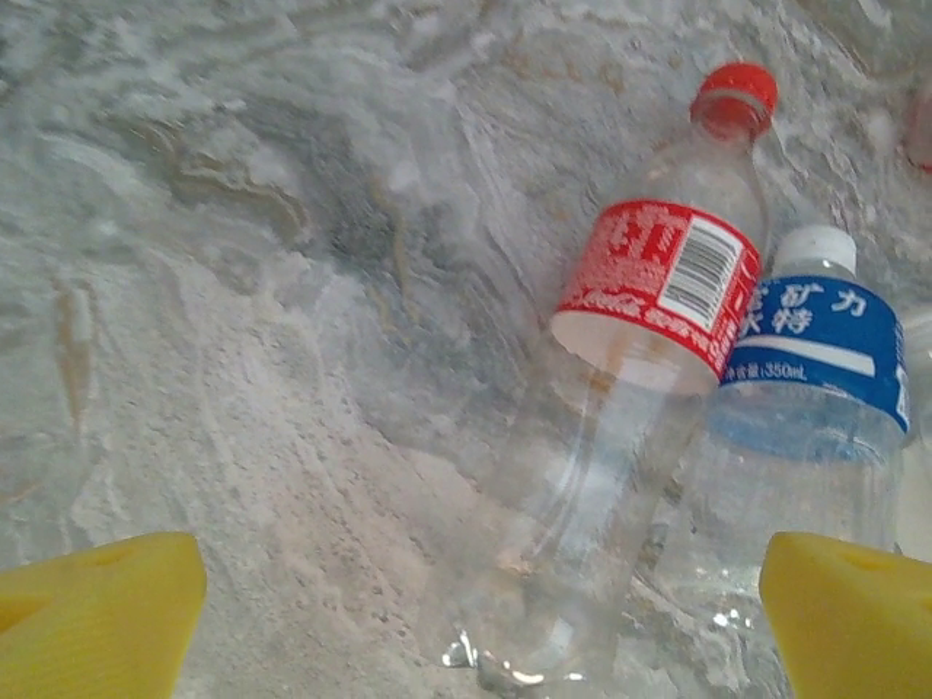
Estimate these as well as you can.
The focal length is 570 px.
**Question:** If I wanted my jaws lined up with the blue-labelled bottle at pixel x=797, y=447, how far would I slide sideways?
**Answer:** right 9.9 centimetres

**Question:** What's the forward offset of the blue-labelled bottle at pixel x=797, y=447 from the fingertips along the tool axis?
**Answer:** 7.8 centimetres

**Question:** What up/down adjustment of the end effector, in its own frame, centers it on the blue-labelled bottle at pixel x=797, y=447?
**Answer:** down 3.2 centimetres

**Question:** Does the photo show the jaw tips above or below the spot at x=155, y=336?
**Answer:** below

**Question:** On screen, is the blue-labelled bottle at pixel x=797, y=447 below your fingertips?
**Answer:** no

